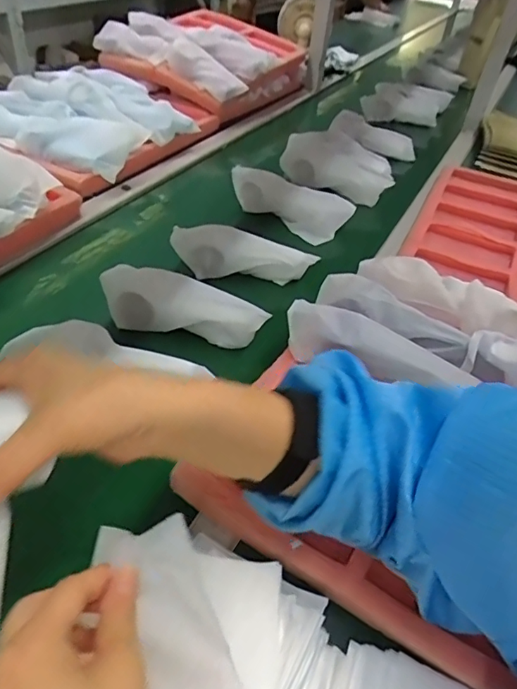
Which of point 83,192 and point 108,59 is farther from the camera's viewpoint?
point 108,59

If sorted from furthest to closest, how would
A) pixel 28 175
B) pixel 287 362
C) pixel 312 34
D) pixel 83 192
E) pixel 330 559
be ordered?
pixel 312 34
pixel 83 192
pixel 28 175
pixel 287 362
pixel 330 559

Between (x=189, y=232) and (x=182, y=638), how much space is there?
49.7 cm

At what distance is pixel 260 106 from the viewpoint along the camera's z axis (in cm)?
116.2

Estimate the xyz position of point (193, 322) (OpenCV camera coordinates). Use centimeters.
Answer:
(-7.4, -2.5, 57.5)

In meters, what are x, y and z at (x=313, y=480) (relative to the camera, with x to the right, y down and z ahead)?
(0.036, 0.089, 0.329)

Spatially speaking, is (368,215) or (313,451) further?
(368,215)

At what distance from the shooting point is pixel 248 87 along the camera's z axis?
1059 mm

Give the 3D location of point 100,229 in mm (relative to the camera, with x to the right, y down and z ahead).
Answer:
(-272, -198, 867)

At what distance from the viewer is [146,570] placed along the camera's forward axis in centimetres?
28.9

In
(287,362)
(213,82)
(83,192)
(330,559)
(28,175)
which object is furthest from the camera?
(213,82)

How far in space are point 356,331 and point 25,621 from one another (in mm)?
374

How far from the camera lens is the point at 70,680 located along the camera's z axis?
217 mm

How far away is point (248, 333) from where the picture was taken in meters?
0.581

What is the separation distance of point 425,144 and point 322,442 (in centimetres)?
115.6

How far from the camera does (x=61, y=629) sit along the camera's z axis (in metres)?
0.236

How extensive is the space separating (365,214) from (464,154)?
1.179 ft

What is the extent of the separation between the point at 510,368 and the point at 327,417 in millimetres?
272

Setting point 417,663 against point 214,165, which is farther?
point 214,165

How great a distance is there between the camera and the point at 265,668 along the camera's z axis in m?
0.310

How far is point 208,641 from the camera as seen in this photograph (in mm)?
282

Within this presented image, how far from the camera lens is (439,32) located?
94.15 inches

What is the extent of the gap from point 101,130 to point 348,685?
79.2 cm
